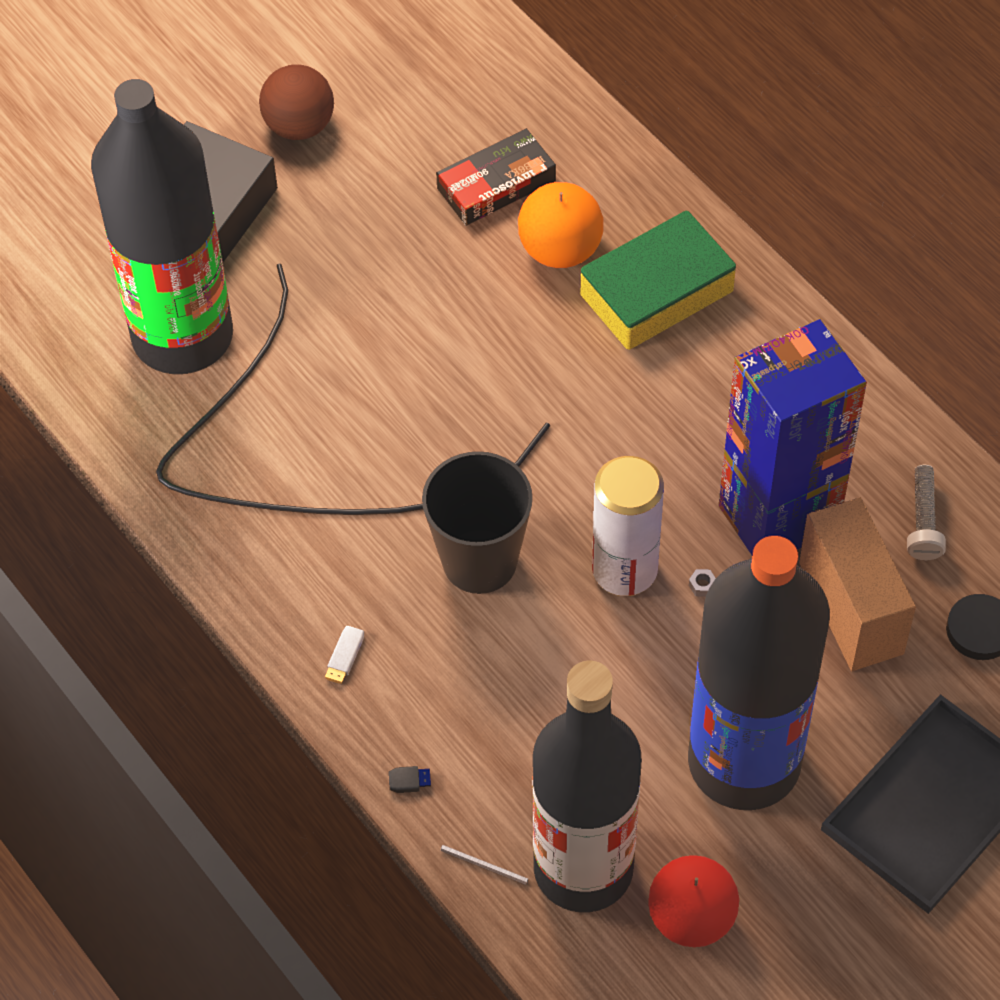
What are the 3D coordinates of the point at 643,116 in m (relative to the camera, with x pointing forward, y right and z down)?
(3.406, 0.186, -0.498)

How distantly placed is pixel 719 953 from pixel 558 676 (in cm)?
26.0

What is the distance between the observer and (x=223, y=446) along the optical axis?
86.03 inches

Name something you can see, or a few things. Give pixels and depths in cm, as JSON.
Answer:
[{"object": "box", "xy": [858, 583], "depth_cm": 201.9}, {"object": "plug", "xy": [344, 654], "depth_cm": 207.3}]

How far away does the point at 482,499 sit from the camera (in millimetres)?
2104

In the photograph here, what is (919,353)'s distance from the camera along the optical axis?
10.517ft

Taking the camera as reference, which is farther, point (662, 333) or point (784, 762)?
point (662, 333)

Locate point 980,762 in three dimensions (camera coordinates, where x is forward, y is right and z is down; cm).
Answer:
(202.1, 37.0, 20.2)

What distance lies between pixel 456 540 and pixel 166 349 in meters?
0.338

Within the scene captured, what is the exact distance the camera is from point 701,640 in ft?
6.101

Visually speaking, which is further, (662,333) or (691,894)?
(662,333)

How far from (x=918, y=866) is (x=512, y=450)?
1.589 feet

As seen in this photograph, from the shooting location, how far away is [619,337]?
7.315 ft

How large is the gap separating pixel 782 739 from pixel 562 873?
187 millimetres

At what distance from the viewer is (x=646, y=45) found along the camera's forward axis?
347.0 cm

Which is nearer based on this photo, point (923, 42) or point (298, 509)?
point (298, 509)

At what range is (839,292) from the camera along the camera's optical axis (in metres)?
3.255

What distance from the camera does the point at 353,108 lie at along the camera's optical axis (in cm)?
237.4
